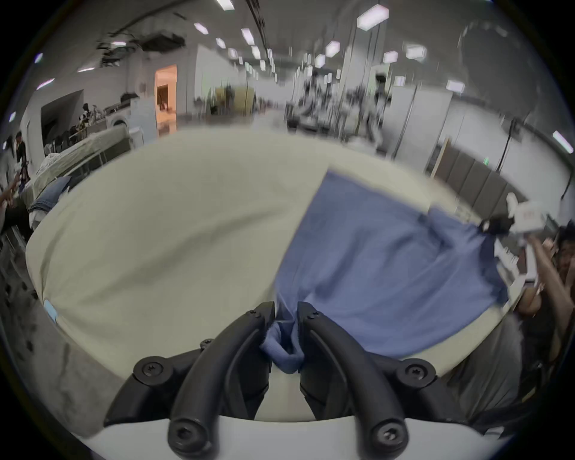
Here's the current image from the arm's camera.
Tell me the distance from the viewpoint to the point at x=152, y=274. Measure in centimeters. Estimated at 19.3 cm.
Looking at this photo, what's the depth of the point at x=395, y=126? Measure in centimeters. 285.8 cm from the camera.
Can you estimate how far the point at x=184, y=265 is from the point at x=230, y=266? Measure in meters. Around 0.072 m.
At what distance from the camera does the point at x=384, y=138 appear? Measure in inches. The point at x=384, y=138 sits about 129.0 in away.
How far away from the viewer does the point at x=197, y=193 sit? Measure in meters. Depth: 0.364 m.
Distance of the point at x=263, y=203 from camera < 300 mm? No.
